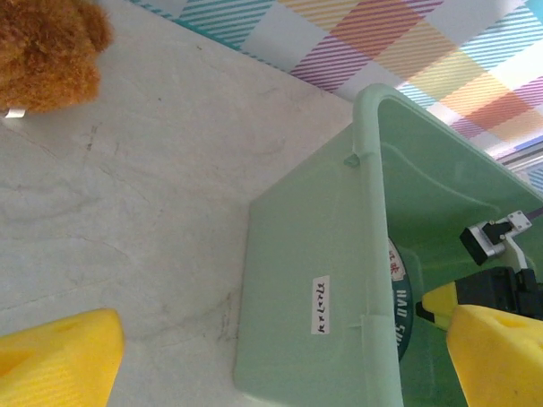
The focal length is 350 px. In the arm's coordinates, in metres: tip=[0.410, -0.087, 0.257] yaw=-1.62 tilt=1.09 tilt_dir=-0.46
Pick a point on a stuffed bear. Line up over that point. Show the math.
Stuffed bear: pixel (55, 25)
Spot straight below the gripper: (92, 361)
Gap right in the picture ≈ -0.090 m
Gap up in the picture ≈ 0.209 m
Picture right, in the arm's axes = (cos(yaw), sin(yaw)) = (cos(-1.62), sin(-1.62)) = (-0.049, -0.999)
Picture up, in the arm's axes = (-sin(yaw), cos(yaw)) = (0.999, -0.049)
Move = gap right × picture right + gap up × picture up = -0.090 × (-0.049, -0.999) + 0.209 × (0.999, -0.049) = (0.213, 0.080) m
New position = tip + move = (0.410, -0.087) + (0.213, 0.080) = (0.623, -0.007) m
Distance to move = √(0.213² + 0.080²) = 0.228 m
Lined up to begin with (within 0.02 m)? 0.228 ≥ 0.02, so no
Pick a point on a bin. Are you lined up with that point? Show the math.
Bin: pixel (321, 227)
Spot straight below the gripper: (92, 361)
Gap right in the picture ≈ 0.108 m
Gap up in the picture ≈ 0.087 m
Picture right, in the arm's axes = (cos(yaw), sin(yaw)) = (cos(-1.62), sin(-1.62)) = (-0.049, -0.999)
Picture up, in the arm's axes = (-sin(yaw), cos(yaw)) = (0.999, -0.049)
Move = gap right × picture right + gap up × picture up = 0.108 × (-0.049, -0.999) + 0.087 × (0.999, -0.049) = (0.082, -0.112) m
New position = tip + move = (0.410, -0.087) + (0.082, -0.112) = (0.492, -0.199) m
Distance to move = √(0.082² + (-0.112)²) = 0.139 m
Lined up (within 0.02 m)? 0.139 ≥ 0.02, so no
